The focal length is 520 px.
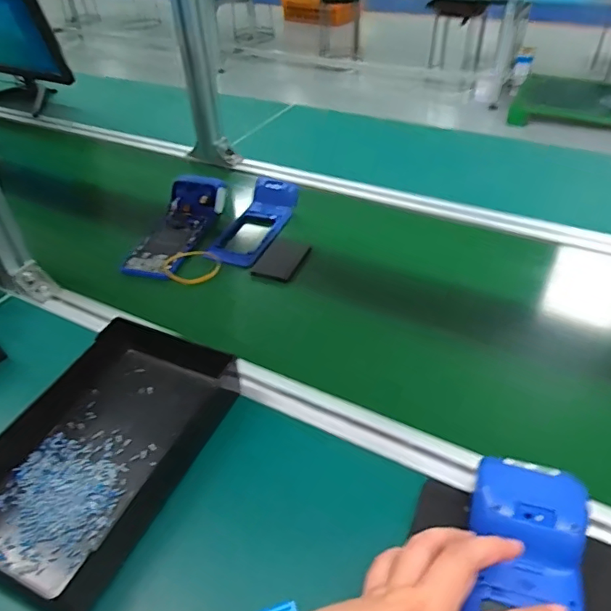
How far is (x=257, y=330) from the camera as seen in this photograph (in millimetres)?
1107

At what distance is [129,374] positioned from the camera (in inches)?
22.67

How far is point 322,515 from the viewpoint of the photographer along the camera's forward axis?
0.47 meters

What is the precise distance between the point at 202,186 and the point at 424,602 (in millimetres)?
675

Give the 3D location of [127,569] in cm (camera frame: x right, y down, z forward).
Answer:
(-14.6, 21.6, 42.6)

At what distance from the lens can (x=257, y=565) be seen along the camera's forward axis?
0.45m

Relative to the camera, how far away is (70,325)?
67.6cm

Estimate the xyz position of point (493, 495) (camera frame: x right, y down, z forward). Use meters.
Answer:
(0.145, 0.146, 0.398)

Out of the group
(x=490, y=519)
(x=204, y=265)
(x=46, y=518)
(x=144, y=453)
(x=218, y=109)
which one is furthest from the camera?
(x=218, y=109)

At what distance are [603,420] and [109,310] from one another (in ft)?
5.18

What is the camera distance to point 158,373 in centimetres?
57.7

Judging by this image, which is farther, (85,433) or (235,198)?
(235,198)

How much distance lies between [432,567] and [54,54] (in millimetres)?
1300

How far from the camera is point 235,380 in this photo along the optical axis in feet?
1.81

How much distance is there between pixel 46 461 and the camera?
49.4 cm

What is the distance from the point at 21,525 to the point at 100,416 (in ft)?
0.40

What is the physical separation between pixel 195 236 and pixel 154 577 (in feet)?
1.60

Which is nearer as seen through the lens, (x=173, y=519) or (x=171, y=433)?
(x=173, y=519)

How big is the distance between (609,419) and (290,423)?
4.964ft

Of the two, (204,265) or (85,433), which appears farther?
(204,265)

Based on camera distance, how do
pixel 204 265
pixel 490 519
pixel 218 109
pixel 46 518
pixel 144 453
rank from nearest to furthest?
1. pixel 490 519
2. pixel 46 518
3. pixel 144 453
4. pixel 204 265
5. pixel 218 109

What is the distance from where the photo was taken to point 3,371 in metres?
0.61

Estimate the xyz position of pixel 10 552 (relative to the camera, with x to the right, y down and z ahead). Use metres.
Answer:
(-0.247, 0.207, 0.435)
